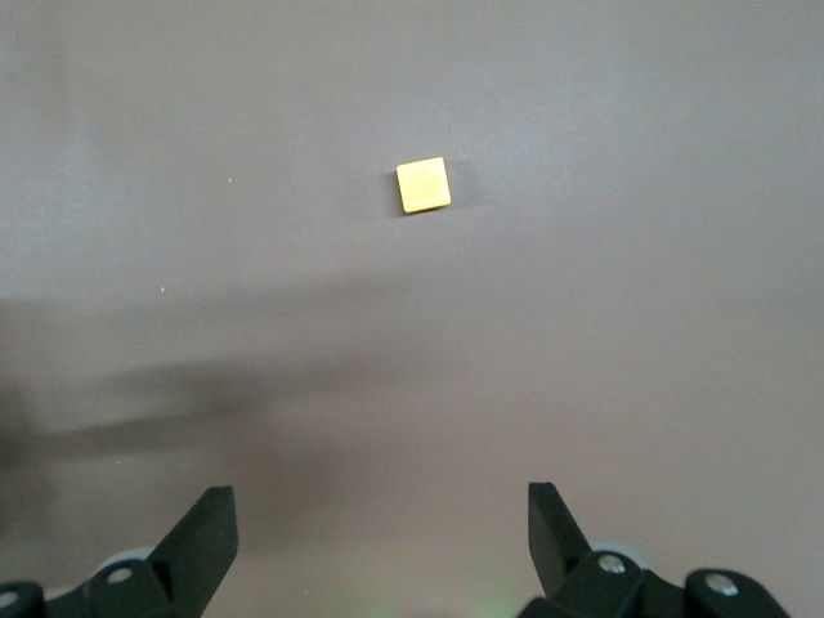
Distance from the fingertips to the block near column 422, row 184: 0.409 m.
